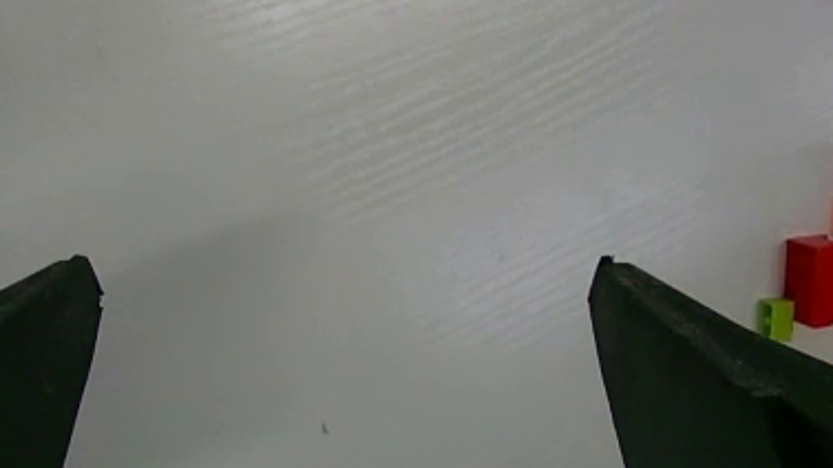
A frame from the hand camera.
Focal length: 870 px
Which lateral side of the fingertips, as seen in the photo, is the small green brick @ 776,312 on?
right
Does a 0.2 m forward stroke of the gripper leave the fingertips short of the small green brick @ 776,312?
no
